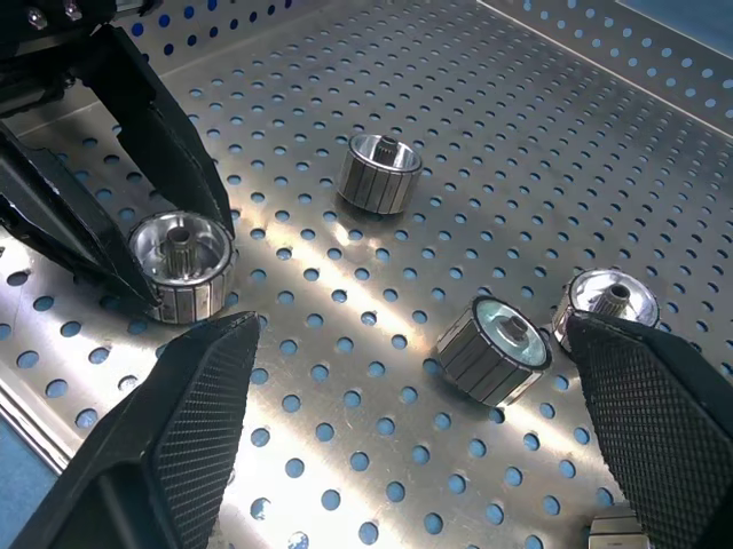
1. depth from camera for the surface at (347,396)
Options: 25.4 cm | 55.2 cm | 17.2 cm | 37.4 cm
17.2 cm
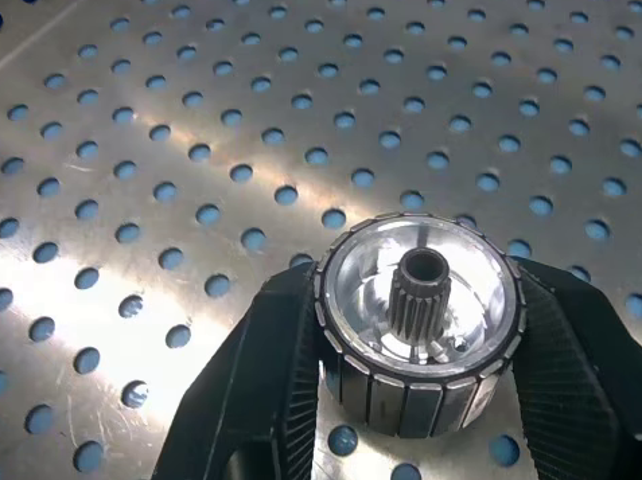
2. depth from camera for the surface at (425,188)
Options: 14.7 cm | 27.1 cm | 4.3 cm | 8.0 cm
14.7 cm
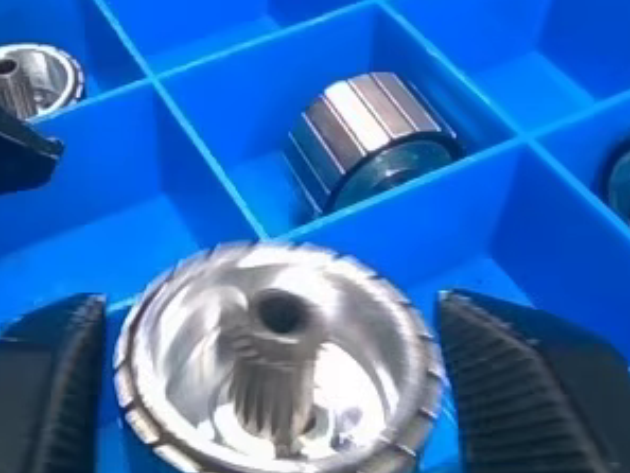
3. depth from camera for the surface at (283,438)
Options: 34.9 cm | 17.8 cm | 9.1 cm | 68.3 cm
9.1 cm
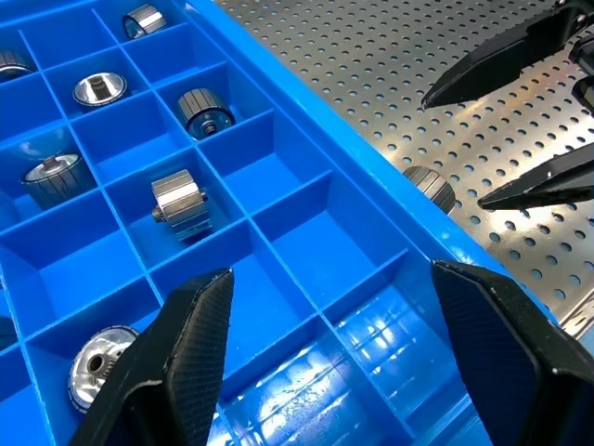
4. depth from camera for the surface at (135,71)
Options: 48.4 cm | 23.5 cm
23.5 cm
